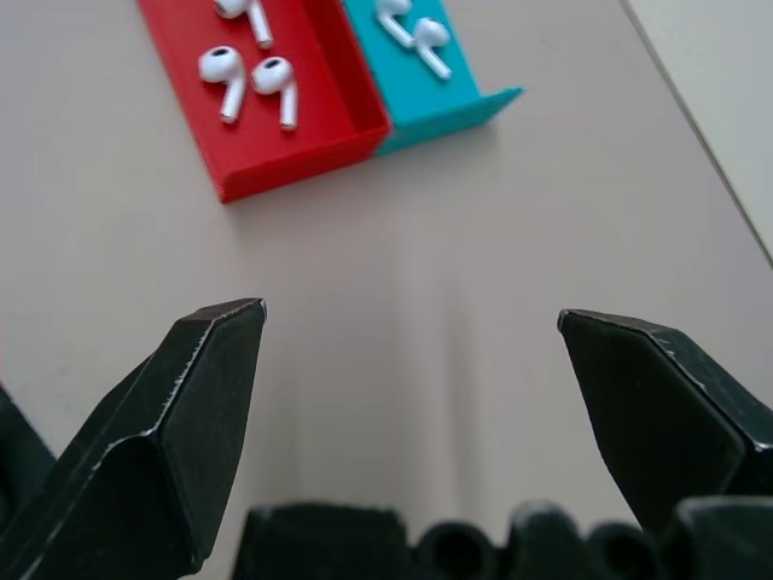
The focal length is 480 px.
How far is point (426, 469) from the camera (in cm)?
20.8
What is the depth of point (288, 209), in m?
0.208
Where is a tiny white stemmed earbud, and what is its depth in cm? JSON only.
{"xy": [221, 65], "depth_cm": 19.5}
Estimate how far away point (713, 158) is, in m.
0.304
